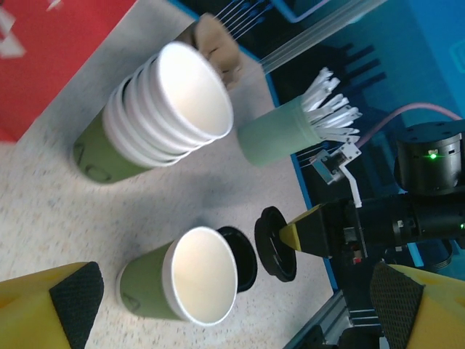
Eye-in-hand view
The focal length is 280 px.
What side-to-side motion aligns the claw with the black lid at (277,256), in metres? 0.047 metres right.
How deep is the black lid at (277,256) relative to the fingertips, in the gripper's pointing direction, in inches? 7.1 inches.
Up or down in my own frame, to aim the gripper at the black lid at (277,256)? Down.
